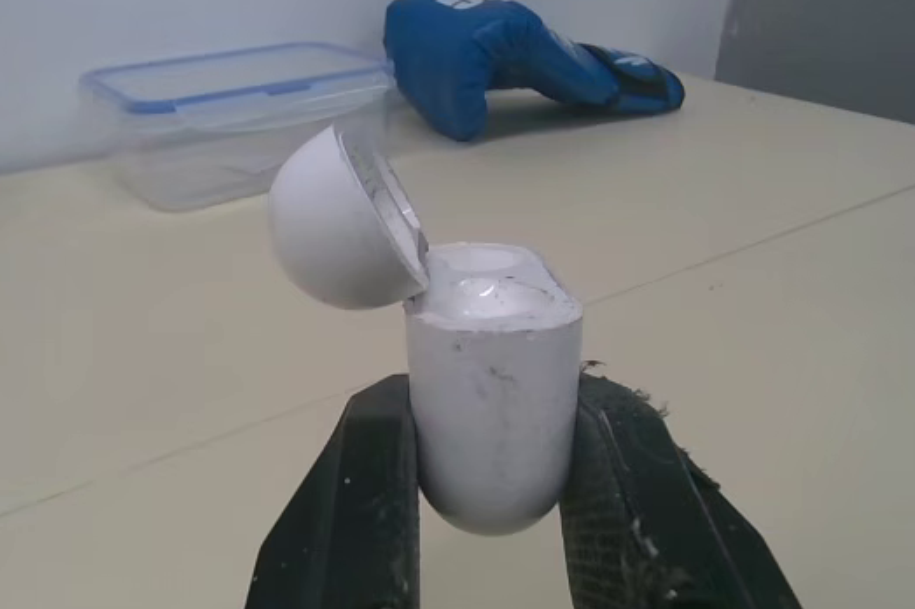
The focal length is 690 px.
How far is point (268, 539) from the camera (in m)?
0.066
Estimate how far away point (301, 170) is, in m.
0.074
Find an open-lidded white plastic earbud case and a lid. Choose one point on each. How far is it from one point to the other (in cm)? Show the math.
Open-lidded white plastic earbud case: at (492, 328), depth ≈ 7.3 cm
Lid: at (349, 240), depth ≈ 7.3 cm
Gap in the image plane ≈ 1.8 cm
Depth gap = 7.3 - 7.3 = 0.0 cm
Straight-line distance = sqrt(gap in the image plane^2 + depth gap^2) = sqrt(1.8^2 + 0.0^2) = 1.8 cm
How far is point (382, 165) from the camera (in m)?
0.082
